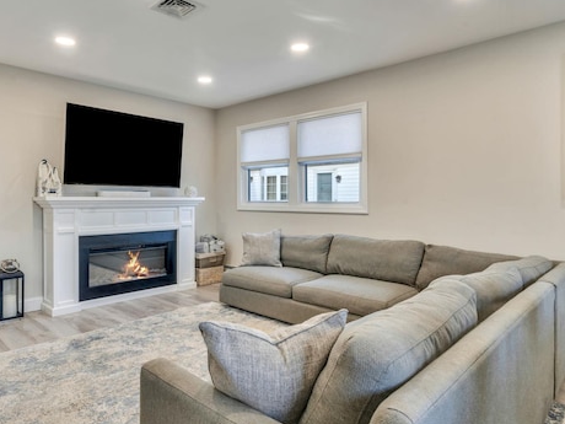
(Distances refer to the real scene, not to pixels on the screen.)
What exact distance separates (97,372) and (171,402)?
1.79 meters

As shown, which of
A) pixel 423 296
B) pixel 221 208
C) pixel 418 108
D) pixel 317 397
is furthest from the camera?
pixel 221 208

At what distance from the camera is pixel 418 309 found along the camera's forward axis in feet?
4.46

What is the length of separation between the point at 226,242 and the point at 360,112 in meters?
2.74

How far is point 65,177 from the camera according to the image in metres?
4.23

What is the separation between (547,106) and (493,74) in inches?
20.1

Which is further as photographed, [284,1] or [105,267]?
[105,267]

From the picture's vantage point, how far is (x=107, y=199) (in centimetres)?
429

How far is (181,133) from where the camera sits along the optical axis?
5.29 m

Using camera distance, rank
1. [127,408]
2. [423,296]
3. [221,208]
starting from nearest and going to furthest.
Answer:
[423,296] < [127,408] < [221,208]

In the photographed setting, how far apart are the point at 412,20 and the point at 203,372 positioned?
10.0 ft

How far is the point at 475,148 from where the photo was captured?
3.68m

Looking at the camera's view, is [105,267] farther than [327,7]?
Yes

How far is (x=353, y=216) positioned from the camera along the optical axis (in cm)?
453

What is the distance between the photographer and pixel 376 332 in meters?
1.09

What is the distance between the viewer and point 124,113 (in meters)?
4.65

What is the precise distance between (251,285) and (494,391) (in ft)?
9.60

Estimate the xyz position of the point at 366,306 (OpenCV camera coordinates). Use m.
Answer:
(0.65, 0.75, 3.22)

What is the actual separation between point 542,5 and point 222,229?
14.6ft

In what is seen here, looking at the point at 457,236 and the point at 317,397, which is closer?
the point at 317,397

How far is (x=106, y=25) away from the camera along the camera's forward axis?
3007 mm

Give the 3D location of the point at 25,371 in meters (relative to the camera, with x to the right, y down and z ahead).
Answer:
(-1.80, 1.11, 2.65)

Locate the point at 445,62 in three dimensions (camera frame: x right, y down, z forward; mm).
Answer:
(1521, -1414, 3821)
